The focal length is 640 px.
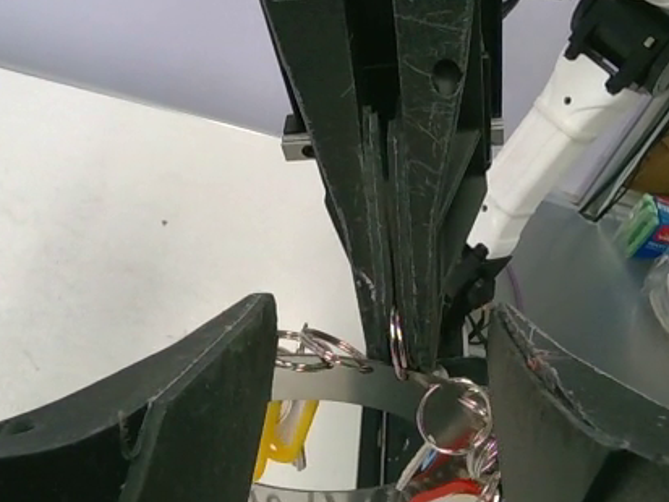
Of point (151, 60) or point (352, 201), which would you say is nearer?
point (352, 201)

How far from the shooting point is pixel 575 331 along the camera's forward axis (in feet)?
2.463

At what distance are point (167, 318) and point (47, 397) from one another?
4.91 inches

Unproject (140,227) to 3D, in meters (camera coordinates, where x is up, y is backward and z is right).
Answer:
(0.025, -0.704, -0.206)

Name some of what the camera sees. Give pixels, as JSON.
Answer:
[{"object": "ribbed keyring", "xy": [347, 387]}, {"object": "yellow key", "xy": [284, 434]}]

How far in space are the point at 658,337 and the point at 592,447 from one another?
2.656 ft

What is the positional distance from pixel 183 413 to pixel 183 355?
1.6 centimetres

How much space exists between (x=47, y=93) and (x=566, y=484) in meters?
0.855

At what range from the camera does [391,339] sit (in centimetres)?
18.4

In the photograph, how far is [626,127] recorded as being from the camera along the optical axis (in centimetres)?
81.2

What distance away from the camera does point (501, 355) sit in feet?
0.401

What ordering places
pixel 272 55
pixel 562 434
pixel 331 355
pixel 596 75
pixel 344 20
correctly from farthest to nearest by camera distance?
1. pixel 272 55
2. pixel 596 75
3. pixel 331 355
4. pixel 344 20
5. pixel 562 434

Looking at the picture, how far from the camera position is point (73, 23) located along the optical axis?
32.64 inches

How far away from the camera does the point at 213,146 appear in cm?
81.4

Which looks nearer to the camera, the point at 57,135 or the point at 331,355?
the point at 331,355

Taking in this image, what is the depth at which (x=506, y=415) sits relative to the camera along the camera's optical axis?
0.115m

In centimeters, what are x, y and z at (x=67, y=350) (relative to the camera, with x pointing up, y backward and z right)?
(-8.9, -59.5, -23.7)

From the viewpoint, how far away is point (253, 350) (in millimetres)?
129
